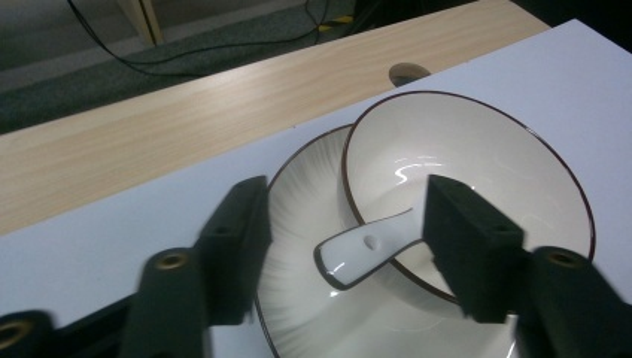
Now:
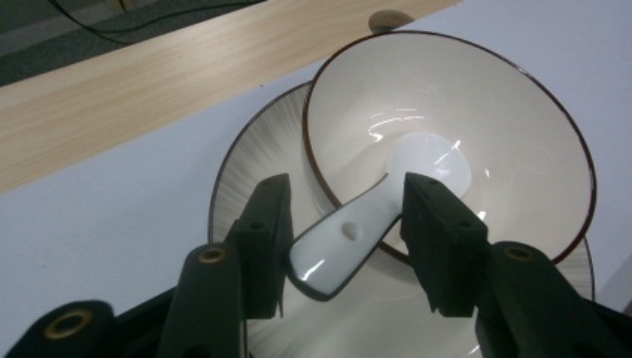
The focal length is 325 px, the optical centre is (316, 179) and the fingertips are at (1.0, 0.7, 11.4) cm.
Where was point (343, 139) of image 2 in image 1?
[374, 177]
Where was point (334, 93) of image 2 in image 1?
[372, 135]
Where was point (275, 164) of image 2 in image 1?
[307, 200]
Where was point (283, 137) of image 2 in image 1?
[316, 175]
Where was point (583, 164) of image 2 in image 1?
[584, 215]
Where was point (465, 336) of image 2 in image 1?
out of view
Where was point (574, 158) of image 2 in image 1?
[576, 209]
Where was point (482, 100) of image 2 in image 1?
[495, 154]
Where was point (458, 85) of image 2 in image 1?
[475, 140]
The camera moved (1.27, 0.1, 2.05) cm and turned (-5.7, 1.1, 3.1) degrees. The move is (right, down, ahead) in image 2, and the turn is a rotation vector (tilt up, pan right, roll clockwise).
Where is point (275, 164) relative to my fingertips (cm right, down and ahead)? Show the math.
In image 1: (307, 200)
Lens distortion: small
Without the rotation = (307, 200) rotated by (5.7, -1.1, -3.1) degrees = (301, 168)
Disparity in x = 301 − 275 = 26 px
Pixels from centre = 301 − 316 = -15 px
Depth = (focal length × move right − pixels from centre × move ahead) / disparity = (325 × 1.27 − (-15) × 2.05) / 26 = (412.75 − (-30.75)) / 26 = 443.5 / 26 = 17.1 cm
Right of the camera = (x − centre x) × depth / focal length = (275 − 316) × 17.1 / 325 = -2.2 cm
Down from the camera = (y − centre y) × depth / focal length = (164 − 179) × 17.1 / 325 = -0.8 cm
Offset = (right, down, depth) − fingertips = (-2.2, -0.8, 17.1) − (1.0, 0.7, 11.4) = (-3.2, -1.5, 5.7) cm
If I closed now, would that point be between the fingertips? no
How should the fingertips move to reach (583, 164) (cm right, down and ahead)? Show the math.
In image 1: (584, 215)
Lens distortion: small, but the parallax is too slight for a reliable depth
Depth by eye ≈ 12.4 cm
Right of the camera = (x − centre x) × depth / focal length = (583 − 316) × 12.4 / 325 = 10.2 cm
Down from the camera = (y − centre y) × depth / focal length = (164 − 179) × 12.4 / 325 = -0.6 cm
Offset = (right, down, depth) − fingertips = (10.2, -0.6, 12.4) − (1.0, 0.7, 11.4) = (9.2, -1.3, 1.0) cm
If I closed now, would that point be between the fingertips? no
